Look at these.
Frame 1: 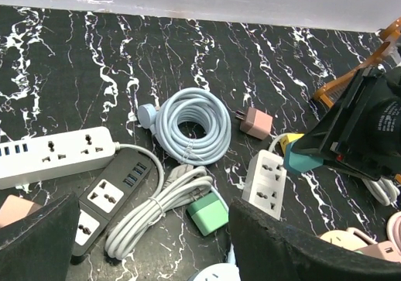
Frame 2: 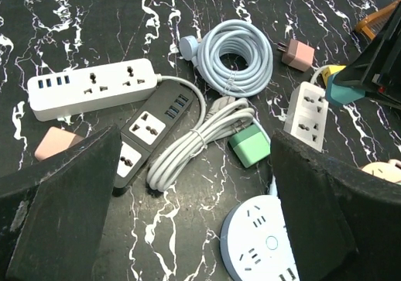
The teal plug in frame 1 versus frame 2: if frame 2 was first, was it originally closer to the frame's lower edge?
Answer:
No
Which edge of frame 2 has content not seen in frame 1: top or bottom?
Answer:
Bottom
